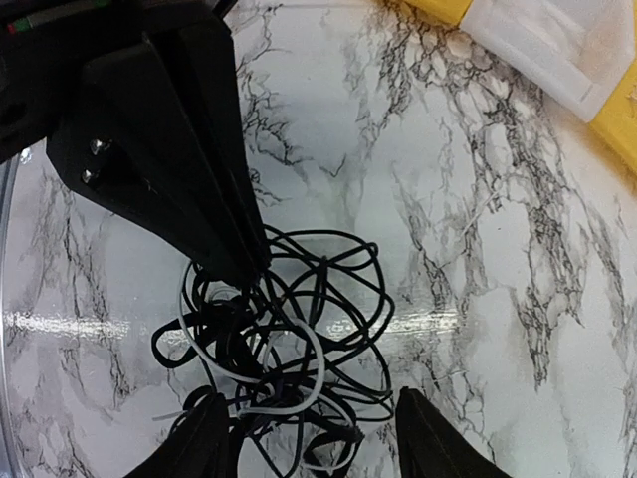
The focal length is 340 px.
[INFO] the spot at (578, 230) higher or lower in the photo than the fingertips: higher
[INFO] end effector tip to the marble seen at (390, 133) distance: 172 mm
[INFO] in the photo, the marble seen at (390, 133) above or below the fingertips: above
